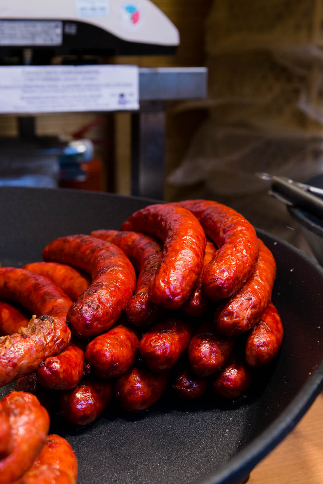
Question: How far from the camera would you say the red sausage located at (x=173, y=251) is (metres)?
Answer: Around 0.582 metres

